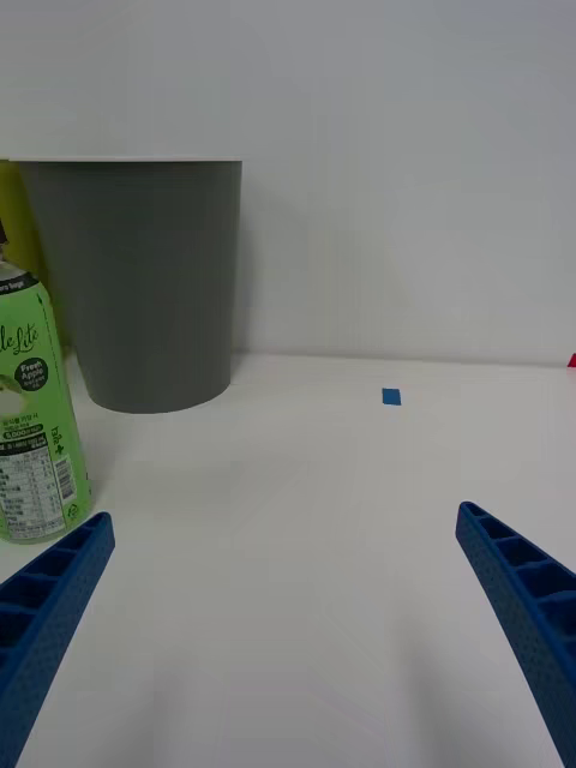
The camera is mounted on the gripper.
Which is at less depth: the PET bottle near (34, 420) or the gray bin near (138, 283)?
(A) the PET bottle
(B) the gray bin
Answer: A
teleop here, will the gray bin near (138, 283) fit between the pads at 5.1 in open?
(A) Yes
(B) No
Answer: B
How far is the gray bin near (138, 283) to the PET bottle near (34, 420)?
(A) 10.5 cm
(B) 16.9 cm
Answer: B
